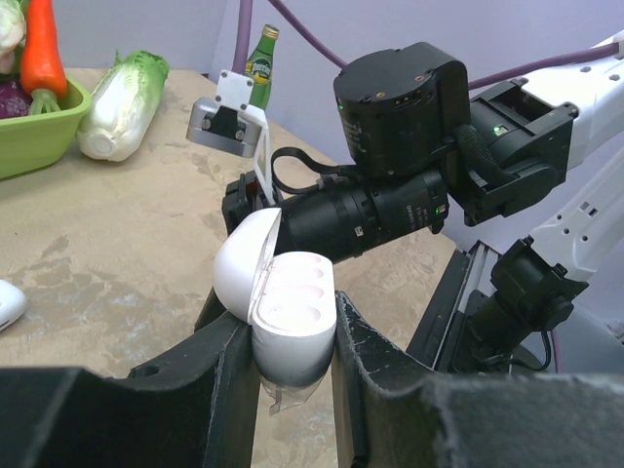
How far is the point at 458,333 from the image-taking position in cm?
49.9

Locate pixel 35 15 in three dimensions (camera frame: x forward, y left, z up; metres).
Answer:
(0.431, 0.323, 0.253)

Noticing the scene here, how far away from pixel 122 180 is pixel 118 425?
489 mm

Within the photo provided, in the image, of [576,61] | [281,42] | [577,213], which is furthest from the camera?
[281,42]

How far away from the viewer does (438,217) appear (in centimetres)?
25.4

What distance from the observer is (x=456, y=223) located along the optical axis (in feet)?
2.51

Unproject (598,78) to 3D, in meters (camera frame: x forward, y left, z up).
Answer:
(0.245, -0.183, 0.103)

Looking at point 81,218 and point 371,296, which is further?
point 371,296

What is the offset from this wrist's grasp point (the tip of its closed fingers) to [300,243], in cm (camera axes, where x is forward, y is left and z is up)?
(9.4, 0.3, 2.0)

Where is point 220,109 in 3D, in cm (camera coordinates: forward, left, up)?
(21.1, 5.4, 7.1)

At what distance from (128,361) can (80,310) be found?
0.06m

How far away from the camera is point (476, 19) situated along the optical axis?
2.061 ft

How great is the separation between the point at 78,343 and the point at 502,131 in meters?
0.35

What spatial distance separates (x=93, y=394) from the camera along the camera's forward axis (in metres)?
0.04

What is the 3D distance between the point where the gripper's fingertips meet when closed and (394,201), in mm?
118

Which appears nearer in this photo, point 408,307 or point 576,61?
point 576,61

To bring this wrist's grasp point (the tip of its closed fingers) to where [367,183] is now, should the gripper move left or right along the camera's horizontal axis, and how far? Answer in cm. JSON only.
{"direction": "right", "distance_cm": 3.9}

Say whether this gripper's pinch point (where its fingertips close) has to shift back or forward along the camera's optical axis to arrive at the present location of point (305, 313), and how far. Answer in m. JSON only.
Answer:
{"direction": "back", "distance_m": 0.040}

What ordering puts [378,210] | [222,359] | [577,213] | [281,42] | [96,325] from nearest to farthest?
1. [222,359]
2. [378,210]
3. [96,325]
4. [577,213]
5. [281,42]

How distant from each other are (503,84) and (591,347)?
1.752 feet

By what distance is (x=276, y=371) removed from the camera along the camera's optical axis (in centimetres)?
10.3

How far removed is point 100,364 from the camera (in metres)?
0.29

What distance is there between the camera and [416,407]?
35 mm

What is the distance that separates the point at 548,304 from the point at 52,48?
625 mm

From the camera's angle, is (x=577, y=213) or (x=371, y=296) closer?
(x=577, y=213)

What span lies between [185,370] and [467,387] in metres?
0.06

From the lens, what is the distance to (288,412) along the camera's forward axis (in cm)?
32.3
